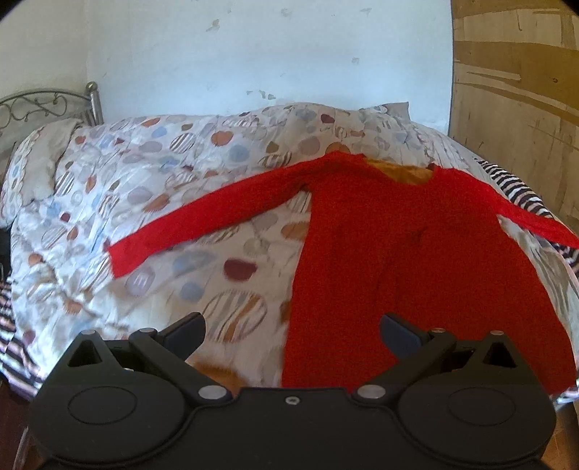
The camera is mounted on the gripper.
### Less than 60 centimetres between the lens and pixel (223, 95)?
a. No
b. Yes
a.

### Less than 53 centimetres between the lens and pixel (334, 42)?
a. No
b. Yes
a.

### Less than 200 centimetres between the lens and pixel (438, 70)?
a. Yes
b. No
a.

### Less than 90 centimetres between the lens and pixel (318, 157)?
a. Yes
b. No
a.

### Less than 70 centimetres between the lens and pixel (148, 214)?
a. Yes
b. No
a.

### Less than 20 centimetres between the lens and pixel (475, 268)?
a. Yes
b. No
b.

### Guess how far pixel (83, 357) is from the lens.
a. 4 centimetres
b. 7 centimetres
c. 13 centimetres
b.

